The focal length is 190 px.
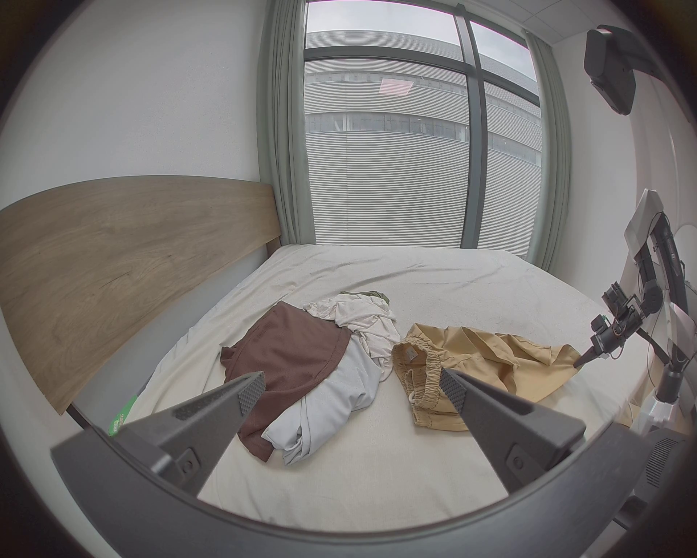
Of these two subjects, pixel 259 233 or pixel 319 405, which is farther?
pixel 259 233

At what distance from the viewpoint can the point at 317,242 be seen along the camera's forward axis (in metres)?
1.519

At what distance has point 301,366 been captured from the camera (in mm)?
355

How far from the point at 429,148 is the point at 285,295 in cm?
154.3

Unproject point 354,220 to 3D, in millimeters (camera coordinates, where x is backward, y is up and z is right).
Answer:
(-1472, 472, 51)

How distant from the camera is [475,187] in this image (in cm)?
129.0

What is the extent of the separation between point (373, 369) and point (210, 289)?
685mm

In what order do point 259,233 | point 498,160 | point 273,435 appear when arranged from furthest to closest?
point 498,160
point 259,233
point 273,435

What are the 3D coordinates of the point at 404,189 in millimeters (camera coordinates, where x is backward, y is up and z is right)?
(-1393, 720, 448)

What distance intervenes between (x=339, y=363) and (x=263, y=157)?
142.4 centimetres

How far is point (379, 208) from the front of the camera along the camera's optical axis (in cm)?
144.4

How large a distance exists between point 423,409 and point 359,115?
1749mm

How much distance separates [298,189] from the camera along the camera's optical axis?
1.222 meters

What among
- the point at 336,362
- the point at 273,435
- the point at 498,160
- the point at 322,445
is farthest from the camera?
the point at 498,160

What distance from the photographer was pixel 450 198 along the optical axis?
1.413 m

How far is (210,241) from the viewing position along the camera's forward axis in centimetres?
63.1

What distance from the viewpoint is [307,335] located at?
1.432 feet

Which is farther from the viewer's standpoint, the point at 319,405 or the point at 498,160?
the point at 498,160

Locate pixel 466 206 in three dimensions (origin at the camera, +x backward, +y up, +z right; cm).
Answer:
(-142.1, 63.8, 103.5)

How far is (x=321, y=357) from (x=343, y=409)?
0.125 metres

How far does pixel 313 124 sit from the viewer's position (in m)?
1.195

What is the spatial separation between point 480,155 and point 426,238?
0.838 metres

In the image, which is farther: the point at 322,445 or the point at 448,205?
the point at 448,205
